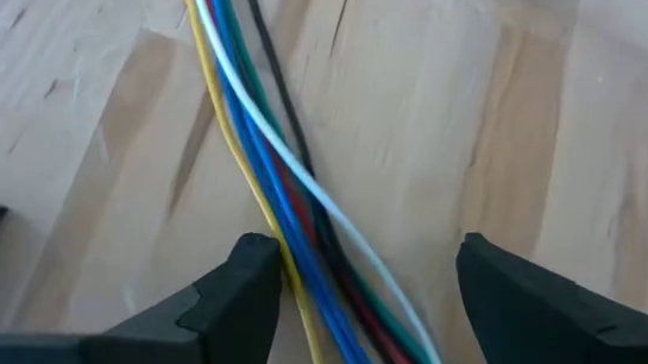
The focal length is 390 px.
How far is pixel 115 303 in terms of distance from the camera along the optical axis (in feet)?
0.32

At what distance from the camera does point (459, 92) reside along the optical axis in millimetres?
115

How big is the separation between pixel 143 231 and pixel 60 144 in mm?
31

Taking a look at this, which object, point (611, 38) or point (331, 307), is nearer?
point (331, 307)

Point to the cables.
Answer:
(295, 209)

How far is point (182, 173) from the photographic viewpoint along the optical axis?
10.3 centimetres

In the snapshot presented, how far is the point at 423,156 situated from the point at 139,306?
0.281ft

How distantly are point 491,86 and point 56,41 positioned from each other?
0.405ft

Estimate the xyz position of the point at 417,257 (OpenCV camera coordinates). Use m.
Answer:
(0.026, 0.021, 0.107)

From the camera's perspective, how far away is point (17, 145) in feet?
0.32

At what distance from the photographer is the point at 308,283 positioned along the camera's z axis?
0.331 ft

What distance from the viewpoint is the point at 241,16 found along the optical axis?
0.362ft

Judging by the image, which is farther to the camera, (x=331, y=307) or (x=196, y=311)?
(x=331, y=307)

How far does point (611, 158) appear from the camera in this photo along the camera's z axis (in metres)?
0.12

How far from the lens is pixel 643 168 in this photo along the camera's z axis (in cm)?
11.9

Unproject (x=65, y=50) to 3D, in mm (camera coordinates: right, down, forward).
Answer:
(-68, -35, 103)

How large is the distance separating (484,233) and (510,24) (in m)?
0.07

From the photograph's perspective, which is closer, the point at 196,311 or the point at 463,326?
the point at 196,311
